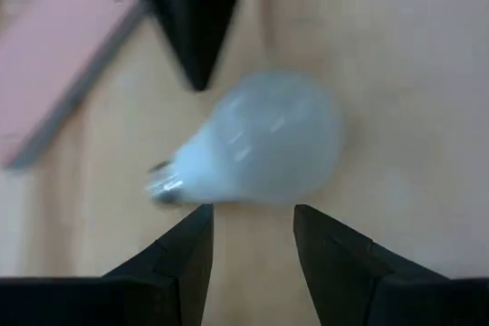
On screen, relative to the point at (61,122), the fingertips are lower.
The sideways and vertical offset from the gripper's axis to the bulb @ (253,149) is 0.1 cm left and 2.2 cm up.
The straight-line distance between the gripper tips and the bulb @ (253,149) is 2.5 cm.
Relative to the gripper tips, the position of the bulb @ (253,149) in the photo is higher.
